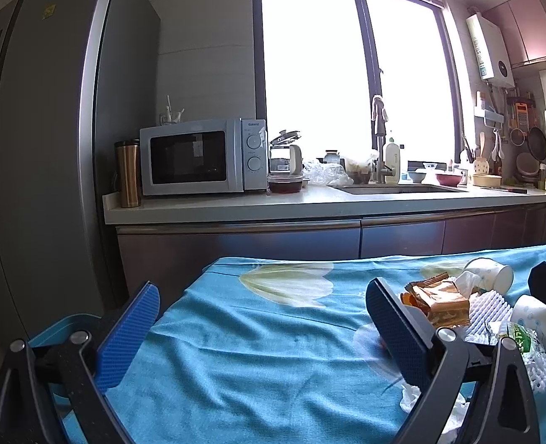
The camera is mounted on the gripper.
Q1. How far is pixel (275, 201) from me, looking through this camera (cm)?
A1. 72.4 cm

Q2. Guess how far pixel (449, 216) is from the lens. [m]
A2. 0.736 m

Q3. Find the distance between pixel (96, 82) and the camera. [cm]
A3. 54.3 cm

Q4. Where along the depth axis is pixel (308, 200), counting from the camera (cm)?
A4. 72.7 cm

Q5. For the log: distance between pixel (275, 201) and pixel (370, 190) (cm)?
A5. 55.9 cm

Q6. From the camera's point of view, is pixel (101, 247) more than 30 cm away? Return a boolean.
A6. true

